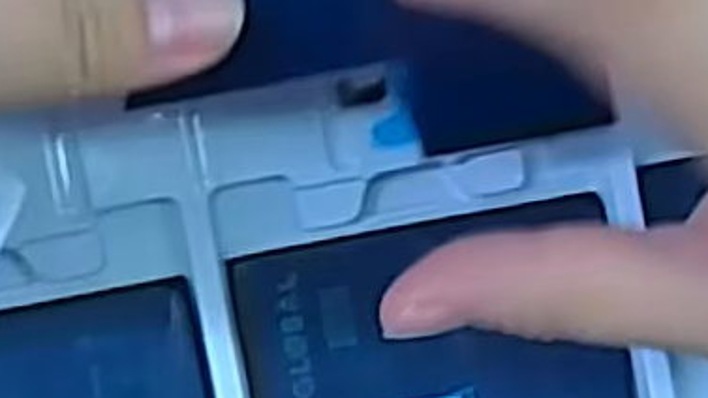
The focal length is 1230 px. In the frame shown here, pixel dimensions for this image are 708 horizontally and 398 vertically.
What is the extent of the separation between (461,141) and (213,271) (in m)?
0.07

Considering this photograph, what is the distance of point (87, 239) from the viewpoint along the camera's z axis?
0.29m

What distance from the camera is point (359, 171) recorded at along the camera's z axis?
0.29 m

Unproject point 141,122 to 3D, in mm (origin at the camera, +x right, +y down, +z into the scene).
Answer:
(-48, -17, 282)

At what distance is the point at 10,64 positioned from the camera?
194mm

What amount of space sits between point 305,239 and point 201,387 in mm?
41

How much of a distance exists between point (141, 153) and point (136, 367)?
0.162 feet

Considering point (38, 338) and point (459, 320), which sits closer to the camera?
point (459, 320)

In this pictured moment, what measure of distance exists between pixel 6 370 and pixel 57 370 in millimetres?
11

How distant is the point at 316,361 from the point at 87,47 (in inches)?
4.54

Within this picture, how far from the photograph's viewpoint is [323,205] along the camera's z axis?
290mm

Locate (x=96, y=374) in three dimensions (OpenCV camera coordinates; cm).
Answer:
(-5.8, 4.0, 28.8)

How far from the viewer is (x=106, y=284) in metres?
0.29

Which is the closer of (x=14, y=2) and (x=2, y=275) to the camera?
(x=14, y=2)

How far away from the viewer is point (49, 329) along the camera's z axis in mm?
285

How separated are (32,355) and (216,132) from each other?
65 mm

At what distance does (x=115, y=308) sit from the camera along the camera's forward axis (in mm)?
288

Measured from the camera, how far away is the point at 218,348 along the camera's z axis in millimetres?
285

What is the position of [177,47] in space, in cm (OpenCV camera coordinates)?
(-3.0, -2.6, 20.9)

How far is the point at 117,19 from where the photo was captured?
0.670 ft

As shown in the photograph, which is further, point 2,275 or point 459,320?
point 2,275
